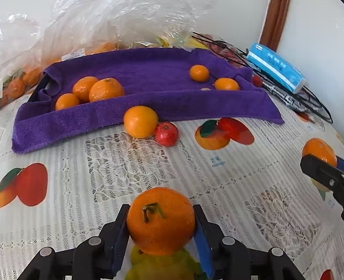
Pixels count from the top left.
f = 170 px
the stemmed mandarin at (161,220)-the purple towel at (147,71) closer to camera: the stemmed mandarin
farther-by the surface at (80,68) vs the surface at (189,183): 13.7 centimeters
the surface at (61,97) depth from viewpoint: 17.1 centimeters
direct distance the stemmed mandarin at (161,220)–the purple towel at (147,71): 28.2 centimeters
the surface at (228,91) camera range: 20.7 centimeters
depth of the surface at (34,155): 14.5 centimeters
